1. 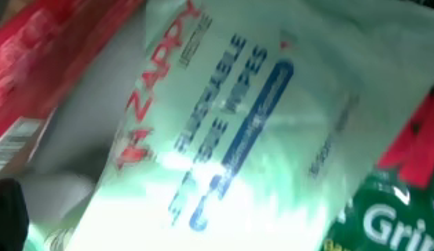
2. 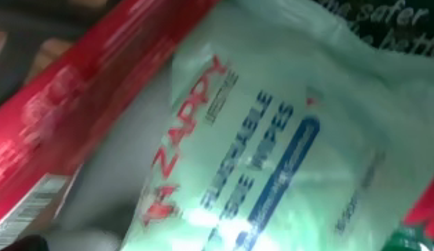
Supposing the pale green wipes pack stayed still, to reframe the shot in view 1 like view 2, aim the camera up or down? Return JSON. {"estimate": "up"}
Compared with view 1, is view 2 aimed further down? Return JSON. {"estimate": "no"}
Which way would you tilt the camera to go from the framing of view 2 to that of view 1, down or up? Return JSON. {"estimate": "down"}
